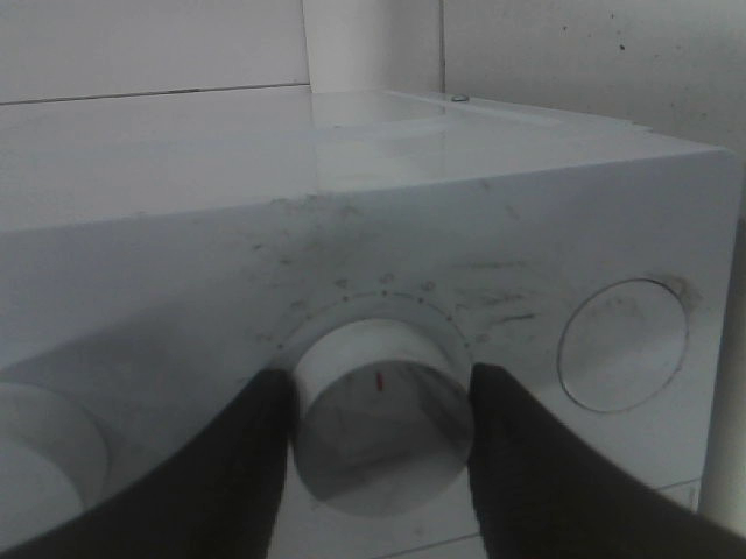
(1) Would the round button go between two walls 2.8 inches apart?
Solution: Yep.
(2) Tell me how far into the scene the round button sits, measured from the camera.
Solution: 5.6 inches.
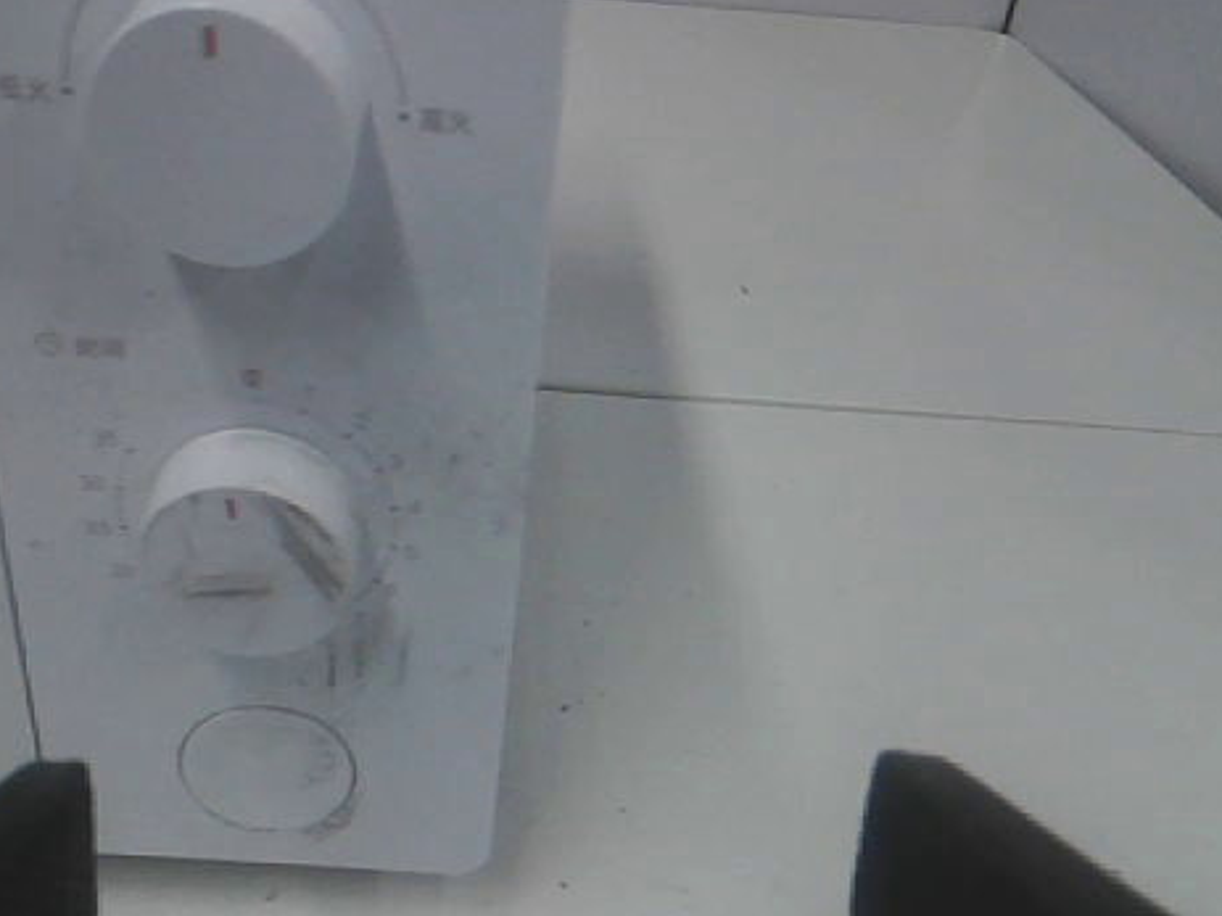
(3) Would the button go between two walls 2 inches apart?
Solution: Yep.
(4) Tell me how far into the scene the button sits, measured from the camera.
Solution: 10.6 inches.
